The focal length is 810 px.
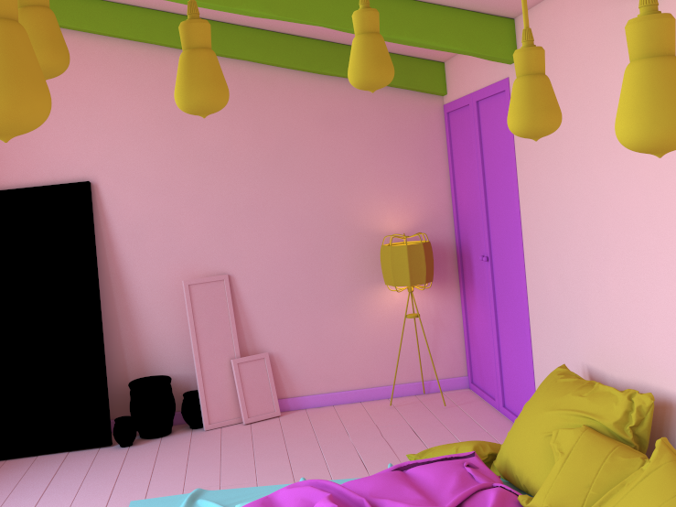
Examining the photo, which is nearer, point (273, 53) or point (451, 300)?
point (273, 53)

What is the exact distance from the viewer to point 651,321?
161 inches

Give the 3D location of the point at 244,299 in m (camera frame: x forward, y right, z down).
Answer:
(7.15, -0.83, 0.41)

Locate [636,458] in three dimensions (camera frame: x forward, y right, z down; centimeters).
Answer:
(371, 133, 92)

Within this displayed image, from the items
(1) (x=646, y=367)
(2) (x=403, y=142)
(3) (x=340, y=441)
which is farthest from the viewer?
(2) (x=403, y=142)

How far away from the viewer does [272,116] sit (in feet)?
23.2

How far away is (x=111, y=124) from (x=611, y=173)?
4.31 m

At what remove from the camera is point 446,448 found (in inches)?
198

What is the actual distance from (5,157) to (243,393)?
286cm

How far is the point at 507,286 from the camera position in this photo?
620cm

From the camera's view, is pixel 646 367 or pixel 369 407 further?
pixel 369 407

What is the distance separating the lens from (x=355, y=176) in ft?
23.7

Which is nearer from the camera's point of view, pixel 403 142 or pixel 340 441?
pixel 340 441

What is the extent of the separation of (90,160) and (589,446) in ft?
15.8

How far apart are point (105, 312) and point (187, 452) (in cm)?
150

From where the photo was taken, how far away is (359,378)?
7342mm

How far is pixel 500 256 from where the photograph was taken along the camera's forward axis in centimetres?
627

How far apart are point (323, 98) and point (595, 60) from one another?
125 inches

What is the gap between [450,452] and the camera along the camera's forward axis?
195 inches

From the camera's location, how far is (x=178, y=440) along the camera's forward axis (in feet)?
21.8

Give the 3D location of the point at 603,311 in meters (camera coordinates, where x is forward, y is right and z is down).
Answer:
(4.61, 1.48, 0.32)

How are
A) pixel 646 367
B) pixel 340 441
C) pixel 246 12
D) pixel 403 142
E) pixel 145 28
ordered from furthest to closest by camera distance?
pixel 403 142 → pixel 145 28 → pixel 340 441 → pixel 246 12 → pixel 646 367

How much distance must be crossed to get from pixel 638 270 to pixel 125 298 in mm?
4424
